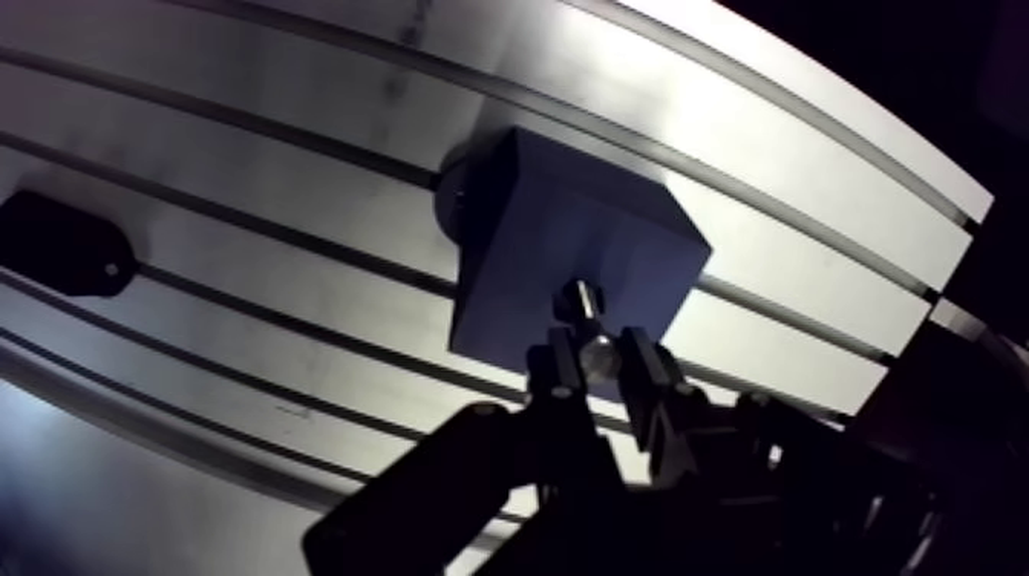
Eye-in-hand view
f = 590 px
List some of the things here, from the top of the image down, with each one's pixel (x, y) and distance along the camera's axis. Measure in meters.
- black plastic part: [449, 184], 0.251 m
- blue box: [538, 215], 0.193 m
- black plastic part: [68, 250], 0.261 m
- black plastic part: [567, 304], 0.204 m

